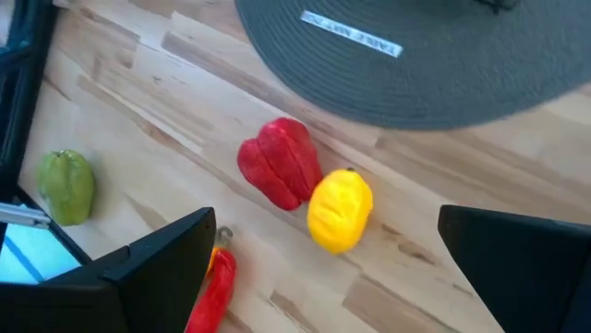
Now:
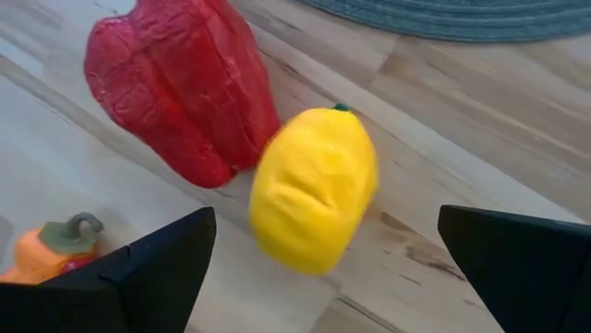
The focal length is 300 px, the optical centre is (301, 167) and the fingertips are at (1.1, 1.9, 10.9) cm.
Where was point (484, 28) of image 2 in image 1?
[426, 123]
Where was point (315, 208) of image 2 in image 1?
[335, 218]
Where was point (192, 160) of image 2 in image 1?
[280, 197]
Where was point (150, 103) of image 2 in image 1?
[263, 172]
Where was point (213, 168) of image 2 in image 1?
[290, 201]
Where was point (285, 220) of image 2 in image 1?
[323, 224]
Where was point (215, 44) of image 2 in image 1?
[290, 149]
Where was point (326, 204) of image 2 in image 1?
[341, 216]
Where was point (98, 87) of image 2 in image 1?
[242, 167]
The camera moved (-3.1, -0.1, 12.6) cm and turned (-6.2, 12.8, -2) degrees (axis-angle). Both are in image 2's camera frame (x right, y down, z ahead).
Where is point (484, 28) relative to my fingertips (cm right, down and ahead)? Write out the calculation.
Same point in image 1: (426, 123)
Lens distortion: small
With the camera's turn undone = (426, 123) rotated by (6.2, -12.8, 2) degrees = (356, 96)
Parallax in x = 356 - 484 = -128 px
Pixels from centre = 356 - 301 = 55 px
Depth = (focal length · move right - pixels from centre · move ahead) / parallax = (300 · (-3.1) - 55 · 12.6) / (-128) = (-930 - 693) / (-128) = -1623 / (-128) = 12.7 cm
Right of the camera = (x - centre x) · depth / focal length = (484 - 301) · 12.7 / 300 = 7.7 cm
Down from the camera = (y - centre y) · depth / focal length = (28 - 167) · 12.7 / 300 = -5.9 cm
From the fingertips = (right, down, depth) - fingertips = (7.7, -5.9, 12.7) - (1.1, 1.9, 10.9) = (6.6, -7.8, 1.8) cm
Between the fingers? no
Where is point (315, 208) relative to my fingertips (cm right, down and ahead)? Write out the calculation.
Same point in image 1: (335, 218)
Lens distortion: small
With the camera's turn undone = (335, 218) rotated by (6.2, -12.8, 2) degrees = (266, 185)
Parallax in x = 266 - 315 = -49 px
Pixels from centre = 266 - 301 = -35 px
Depth = (focal length · move right - pixels from centre · move ahead) / parallax = (300 · (-3.1) - (-35) · 12.6) / (-49) = (-930 - (-441)) / (-49) = -489 / (-49) = 10.0 cm
Right of the camera = (x - centre x) · depth / focal length = (315 - 301) · 10.0 / 300 = 0.5 cm
Down from the camera = (y - centre y) · depth / focal length = (208 - 167) · 10.0 / 300 = 1.4 cm
From the fingertips = (right, down, depth) - fingertips = (0.5, 1.4, 10.0) - (1.1, 1.9, 10.9) = (-0.6, -0.5, -0.9) cm
Between the fingers? yes
